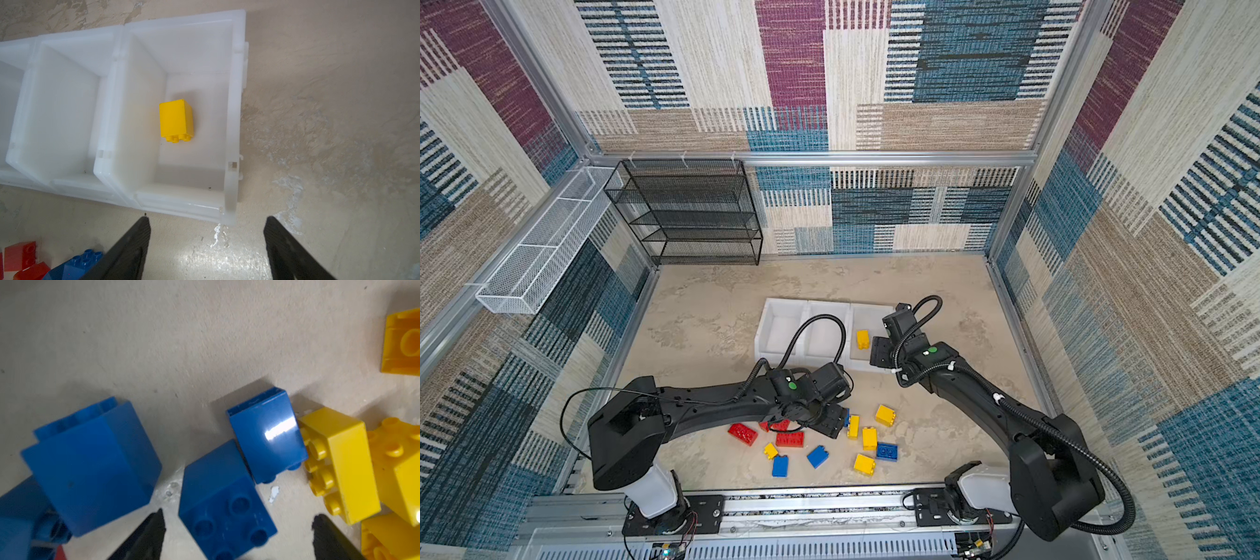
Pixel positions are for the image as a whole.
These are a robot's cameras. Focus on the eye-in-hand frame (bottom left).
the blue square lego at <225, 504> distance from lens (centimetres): 8.6
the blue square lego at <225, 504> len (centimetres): 4.7
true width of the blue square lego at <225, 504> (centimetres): 3.1
